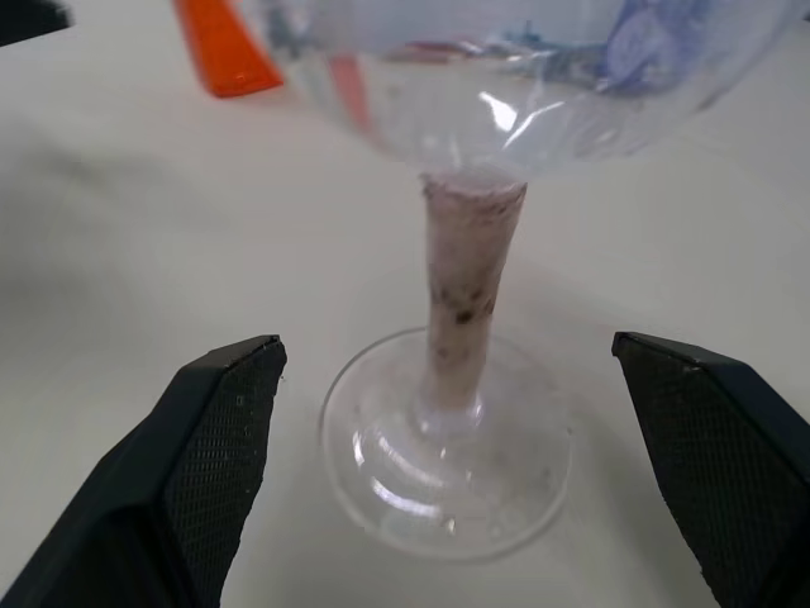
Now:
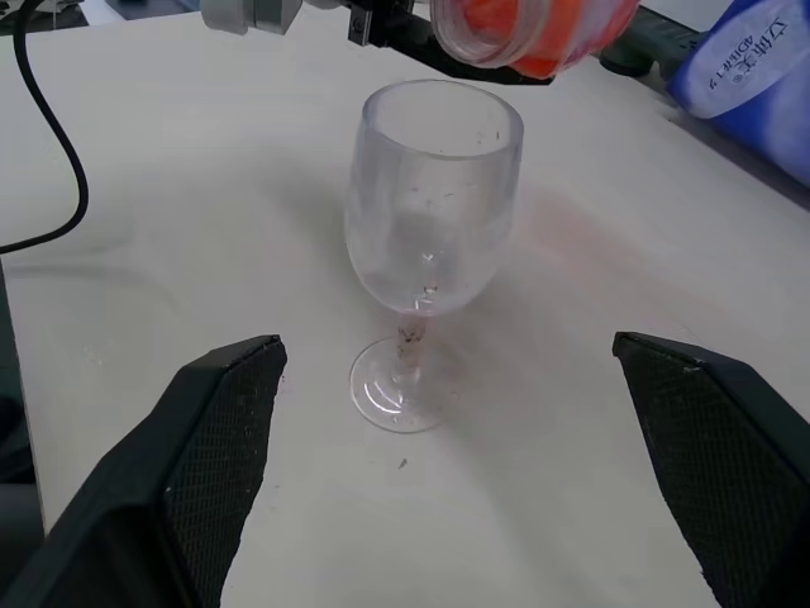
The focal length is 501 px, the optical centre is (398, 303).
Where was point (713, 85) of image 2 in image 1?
out of view
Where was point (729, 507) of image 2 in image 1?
on the gripper
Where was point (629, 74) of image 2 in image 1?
out of view
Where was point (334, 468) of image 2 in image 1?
out of view
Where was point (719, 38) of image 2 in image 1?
out of view
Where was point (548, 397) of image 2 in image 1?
hidden
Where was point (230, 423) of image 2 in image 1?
on the gripper
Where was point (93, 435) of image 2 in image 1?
out of view
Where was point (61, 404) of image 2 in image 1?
out of view
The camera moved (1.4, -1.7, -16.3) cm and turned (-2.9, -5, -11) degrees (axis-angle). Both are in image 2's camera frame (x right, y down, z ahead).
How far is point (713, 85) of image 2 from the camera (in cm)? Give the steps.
In image 1: out of view, so can't triangulate
Depth by eye ≈ 47.3 cm
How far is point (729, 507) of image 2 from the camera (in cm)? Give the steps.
In image 1: it moves with the camera, so can't triangulate
Depth by eye ≈ 6.8 cm
